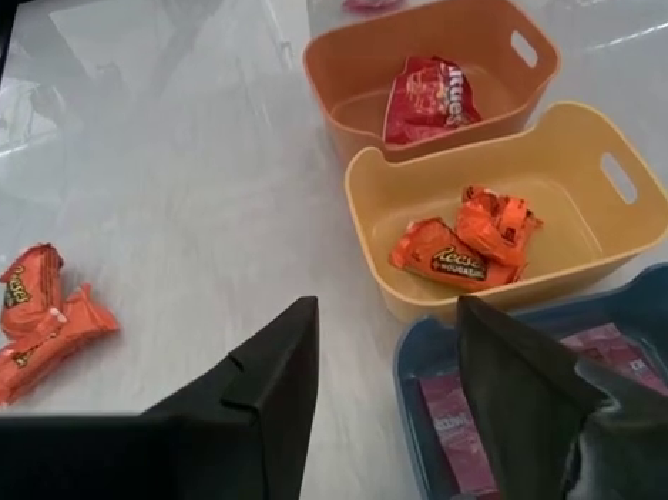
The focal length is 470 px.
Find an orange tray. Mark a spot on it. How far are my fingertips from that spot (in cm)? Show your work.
Where the fingertips would meet: pixel (395, 322), depth: about 10.9 cm
Orange tray: pixel (470, 29), depth: about 34.5 cm
Ahead = object depth - fingertip depth = 34.5 - 10.9 = 23.6 cm
Right of the fingertips: about 7.9 cm
Down from the fingertips: about -17.8 cm
Straight-line distance = sqrt(ahead^2 + right^2 + down^2) = sqrt(23.6^2 + 7.9^2 + (-17.8)^2) = 30.6 cm
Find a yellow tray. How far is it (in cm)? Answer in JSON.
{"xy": [569, 164], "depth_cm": 28.8}
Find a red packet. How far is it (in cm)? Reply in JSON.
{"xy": [442, 388], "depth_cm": 24.1}
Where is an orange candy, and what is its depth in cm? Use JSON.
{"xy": [30, 278], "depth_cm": 27.4}
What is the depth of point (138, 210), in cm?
33.1
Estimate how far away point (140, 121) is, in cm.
37.8
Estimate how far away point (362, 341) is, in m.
0.267
